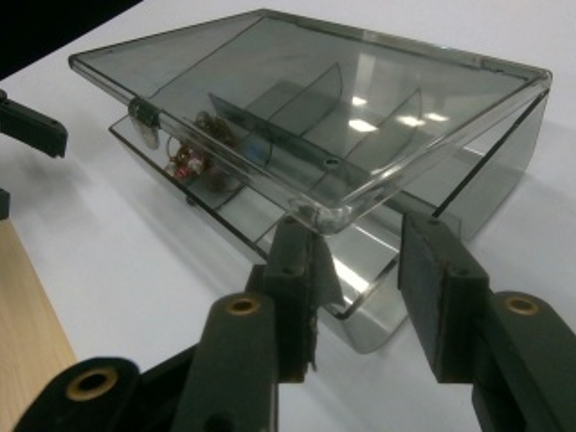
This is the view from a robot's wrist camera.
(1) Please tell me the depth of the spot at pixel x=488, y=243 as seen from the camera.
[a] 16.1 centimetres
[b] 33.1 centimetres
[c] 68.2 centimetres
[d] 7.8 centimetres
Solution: a
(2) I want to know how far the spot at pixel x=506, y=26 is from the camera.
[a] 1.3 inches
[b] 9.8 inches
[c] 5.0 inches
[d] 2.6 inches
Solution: b
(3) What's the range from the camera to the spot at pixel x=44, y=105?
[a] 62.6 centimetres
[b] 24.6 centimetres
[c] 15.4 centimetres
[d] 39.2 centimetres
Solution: d
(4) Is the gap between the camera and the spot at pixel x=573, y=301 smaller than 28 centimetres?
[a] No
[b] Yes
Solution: b
